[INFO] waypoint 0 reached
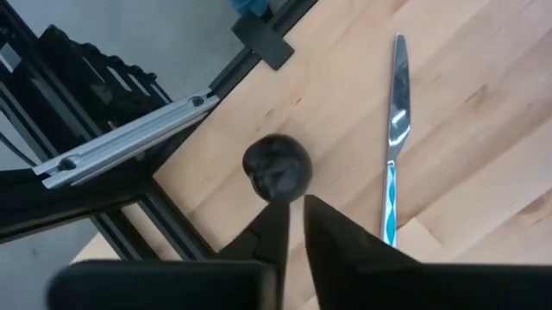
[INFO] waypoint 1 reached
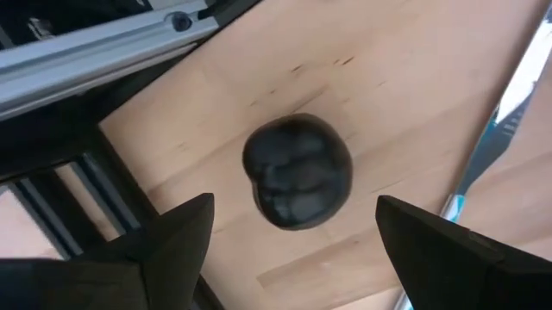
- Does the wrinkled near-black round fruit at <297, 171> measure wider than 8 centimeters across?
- no
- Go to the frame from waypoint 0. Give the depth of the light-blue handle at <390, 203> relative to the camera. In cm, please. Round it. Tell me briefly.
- About 23 centimeters.
